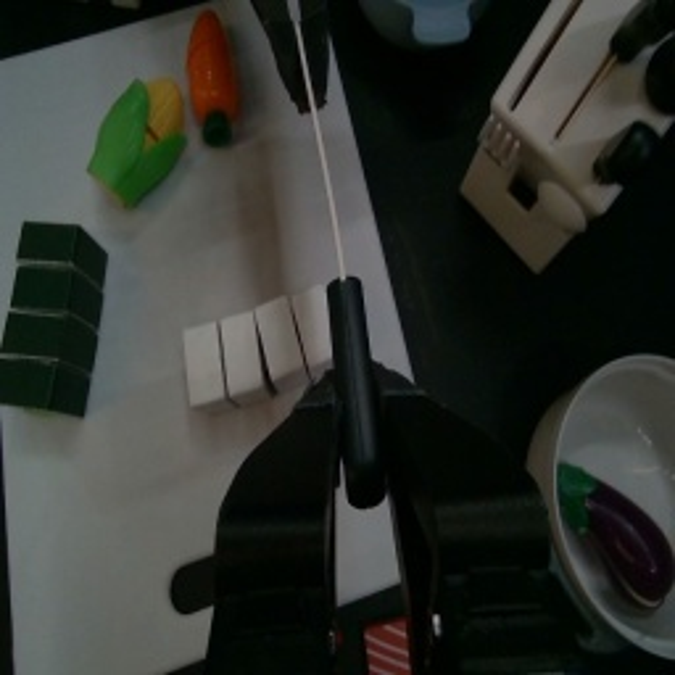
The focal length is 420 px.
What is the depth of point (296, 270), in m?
0.297
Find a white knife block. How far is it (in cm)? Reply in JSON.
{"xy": [586, 119], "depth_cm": 19.4}
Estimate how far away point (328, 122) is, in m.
0.319
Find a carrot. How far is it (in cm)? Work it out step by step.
Position in the image: (212, 67)
Edge pixels: (188, 82), (235, 76)
Span in the image = √((235 - 188)² + (82 - 76)²) = 47 px
Actual span ≈ 3.4 cm
Depth = focal length · actual span / span in the image = 420 · 3.4 / 47 = 30.4 cm
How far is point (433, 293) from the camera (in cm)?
29.2
